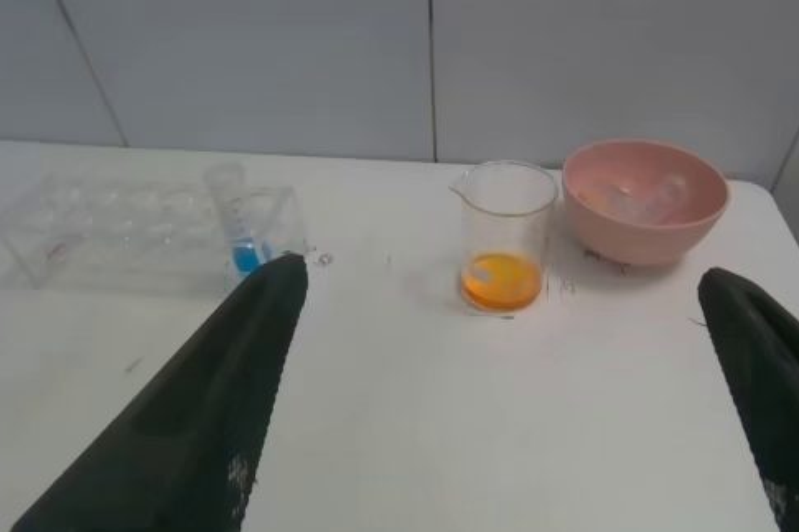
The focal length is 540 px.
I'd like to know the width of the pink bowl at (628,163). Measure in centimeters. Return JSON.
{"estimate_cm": 14}

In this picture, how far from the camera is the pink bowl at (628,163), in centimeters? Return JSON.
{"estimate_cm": 55}

